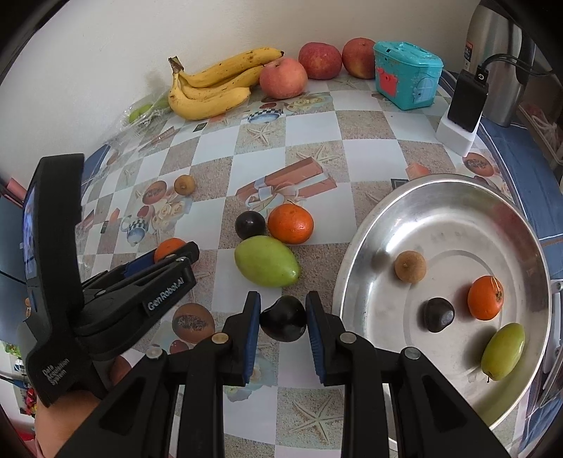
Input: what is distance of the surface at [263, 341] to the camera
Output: 0.166 m.
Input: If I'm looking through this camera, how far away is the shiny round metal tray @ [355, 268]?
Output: 0.142 m.
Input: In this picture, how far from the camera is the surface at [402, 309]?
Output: 0.146 m.
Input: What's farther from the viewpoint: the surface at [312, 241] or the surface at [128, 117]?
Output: The surface at [128, 117].
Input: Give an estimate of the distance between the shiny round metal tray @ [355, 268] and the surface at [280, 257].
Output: 0.054 m.
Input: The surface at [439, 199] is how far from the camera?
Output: 0.151 m.
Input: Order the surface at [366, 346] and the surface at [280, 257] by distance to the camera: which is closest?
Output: The surface at [366, 346].
